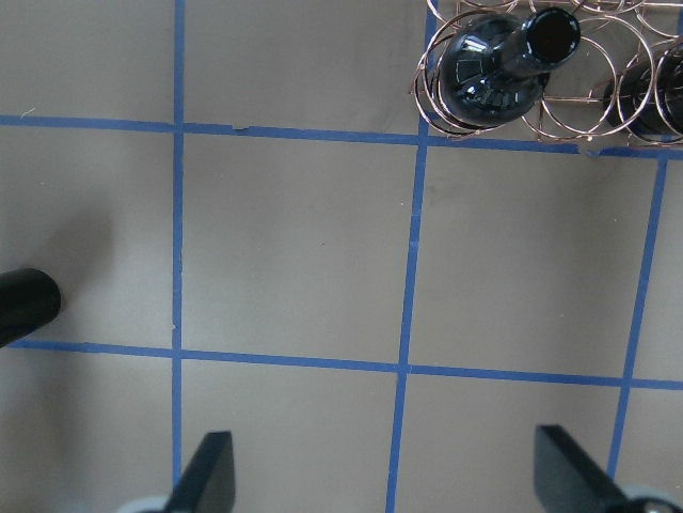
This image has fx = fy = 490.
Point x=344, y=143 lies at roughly four hundred ninety-three millimetres from the camera.
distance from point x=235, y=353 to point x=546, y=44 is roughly four hundred twenty-five millimetres
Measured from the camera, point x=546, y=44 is two hundred thirty-three millimetres away.
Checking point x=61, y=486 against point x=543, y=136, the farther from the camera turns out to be point x=61, y=486.
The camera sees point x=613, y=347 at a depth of five hundred twenty millimetres.
